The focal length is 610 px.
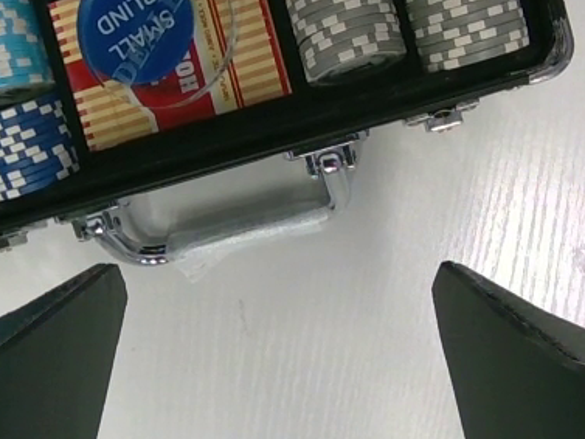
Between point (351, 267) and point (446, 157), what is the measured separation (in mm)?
64

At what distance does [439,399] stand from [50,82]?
22.0 centimetres

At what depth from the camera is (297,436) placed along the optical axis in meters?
0.29

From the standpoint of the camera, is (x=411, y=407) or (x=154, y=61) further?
(x=411, y=407)

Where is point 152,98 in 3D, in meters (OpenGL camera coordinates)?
(-0.057, 0.049, -0.245)

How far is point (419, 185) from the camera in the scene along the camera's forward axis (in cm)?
26.5

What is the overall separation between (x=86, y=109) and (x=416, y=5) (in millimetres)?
140

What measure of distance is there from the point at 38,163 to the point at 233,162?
0.08 metres

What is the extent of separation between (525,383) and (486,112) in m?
0.18

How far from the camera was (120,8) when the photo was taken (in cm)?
23.8

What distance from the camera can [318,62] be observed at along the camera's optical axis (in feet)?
0.73

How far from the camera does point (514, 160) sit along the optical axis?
0.26 metres

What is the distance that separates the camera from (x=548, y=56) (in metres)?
0.22

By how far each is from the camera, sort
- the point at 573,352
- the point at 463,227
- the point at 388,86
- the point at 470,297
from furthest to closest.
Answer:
1. the point at 463,227
2. the point at 388,86
3. the point at 470,297
4. the point at 573,352

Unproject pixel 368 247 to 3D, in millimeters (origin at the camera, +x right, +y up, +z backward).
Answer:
(34, -12, -272)

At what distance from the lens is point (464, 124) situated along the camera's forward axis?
0.851 ft

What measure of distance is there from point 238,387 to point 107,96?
14.6 cm

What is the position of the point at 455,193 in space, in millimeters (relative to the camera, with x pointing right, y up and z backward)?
(70, 12, -264)

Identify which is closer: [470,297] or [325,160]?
[470,297]

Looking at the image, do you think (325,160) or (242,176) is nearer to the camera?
(325,160)

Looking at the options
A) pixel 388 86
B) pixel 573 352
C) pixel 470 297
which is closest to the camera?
pixel 573 352

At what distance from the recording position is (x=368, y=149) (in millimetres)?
267

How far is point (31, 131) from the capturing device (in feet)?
0.80
